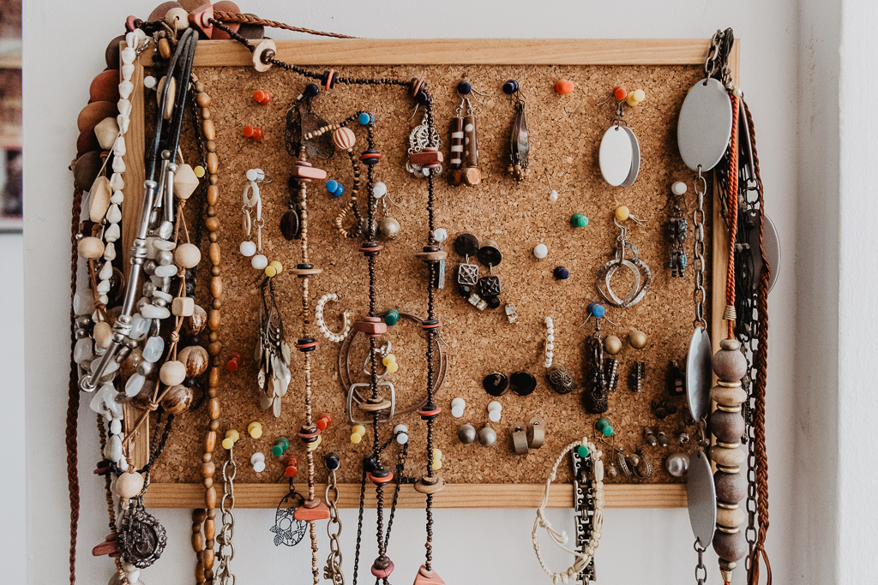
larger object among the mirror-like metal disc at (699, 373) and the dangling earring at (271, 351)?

dangling earring

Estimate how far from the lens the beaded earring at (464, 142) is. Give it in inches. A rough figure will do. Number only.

13

